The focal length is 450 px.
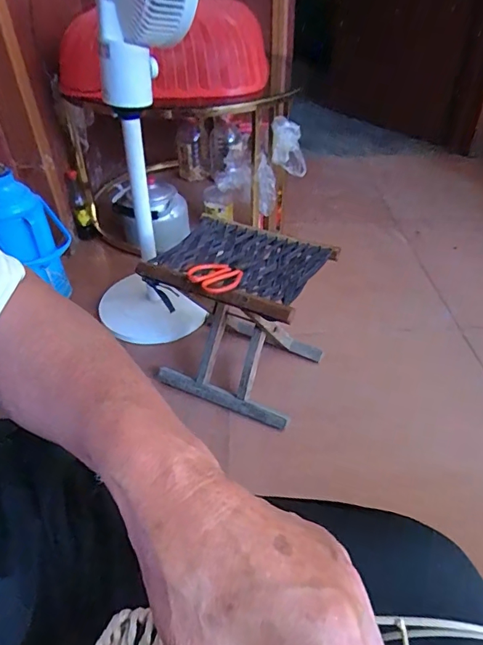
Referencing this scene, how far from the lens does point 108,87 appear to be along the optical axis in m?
0.824

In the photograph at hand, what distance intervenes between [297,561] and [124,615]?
0.462 ft

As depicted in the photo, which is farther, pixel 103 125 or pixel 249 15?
pixel 103 125

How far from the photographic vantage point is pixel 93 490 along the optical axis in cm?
37.0

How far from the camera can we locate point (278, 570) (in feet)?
0.600

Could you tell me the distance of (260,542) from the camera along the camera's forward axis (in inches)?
7.59

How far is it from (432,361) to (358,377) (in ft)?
0.622

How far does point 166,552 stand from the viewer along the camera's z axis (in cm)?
18.9

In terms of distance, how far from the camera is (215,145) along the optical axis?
1744mm

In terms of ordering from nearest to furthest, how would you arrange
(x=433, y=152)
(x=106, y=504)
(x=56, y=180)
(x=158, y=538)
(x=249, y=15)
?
(x=158, y=538) < (x=106, y=504) < (x=249, y=15) < (x=56, y=180) < (x=433, y=152)

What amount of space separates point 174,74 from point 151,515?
1.105 metres

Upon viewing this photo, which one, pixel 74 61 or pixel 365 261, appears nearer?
pixel 74 61

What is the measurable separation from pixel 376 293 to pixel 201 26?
0.829 meters

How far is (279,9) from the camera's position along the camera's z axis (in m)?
1.337

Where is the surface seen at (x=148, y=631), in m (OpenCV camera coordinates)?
(-0.053, 0.176, 0.258)

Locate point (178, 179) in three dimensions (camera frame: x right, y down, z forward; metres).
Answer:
(-0.249, -0.570, 1.808)

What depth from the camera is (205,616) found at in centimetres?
17.9

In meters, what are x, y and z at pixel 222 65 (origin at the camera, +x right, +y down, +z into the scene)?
(-0.045, -0.615, 1.086)

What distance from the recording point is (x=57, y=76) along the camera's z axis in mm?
1211

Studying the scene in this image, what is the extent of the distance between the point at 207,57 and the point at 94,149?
71.5cm

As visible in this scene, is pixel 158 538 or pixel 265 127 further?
pixel 265 127

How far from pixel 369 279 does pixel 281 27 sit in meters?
0.796

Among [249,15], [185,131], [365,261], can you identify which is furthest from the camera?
[185,131]
